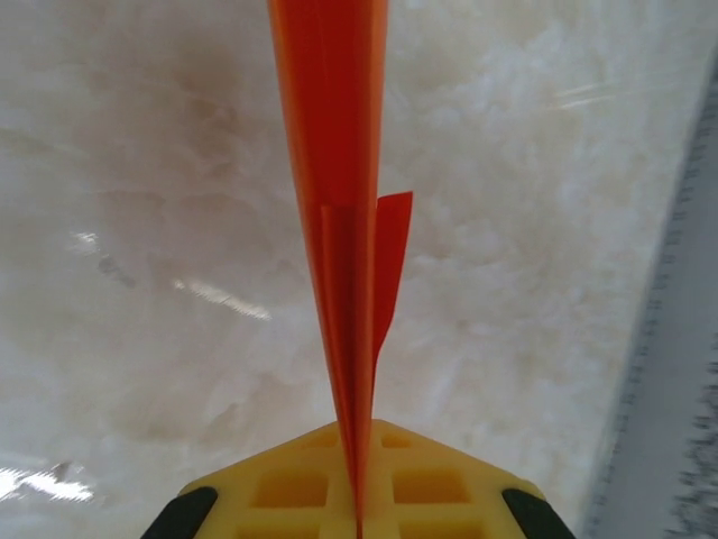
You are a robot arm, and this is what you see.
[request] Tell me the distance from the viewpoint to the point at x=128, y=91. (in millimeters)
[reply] 144mm
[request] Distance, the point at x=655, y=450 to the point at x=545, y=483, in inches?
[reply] 8.2in
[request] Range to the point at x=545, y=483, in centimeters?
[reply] 37.3cm
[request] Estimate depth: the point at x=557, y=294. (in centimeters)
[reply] 34.0cm
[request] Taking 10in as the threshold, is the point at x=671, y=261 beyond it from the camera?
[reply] Yes
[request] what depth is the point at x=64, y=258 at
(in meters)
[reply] 0.139m
